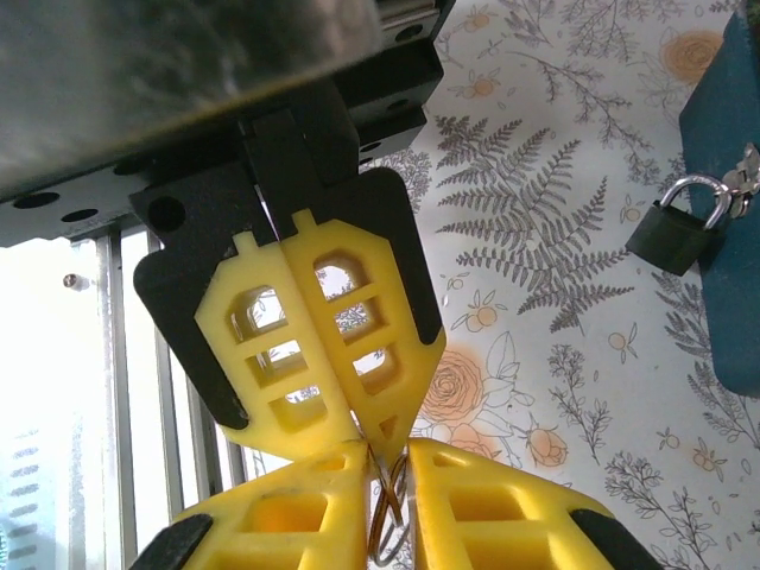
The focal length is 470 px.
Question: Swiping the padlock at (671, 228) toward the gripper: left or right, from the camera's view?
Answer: left

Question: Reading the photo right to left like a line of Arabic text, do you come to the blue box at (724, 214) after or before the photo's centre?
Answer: before

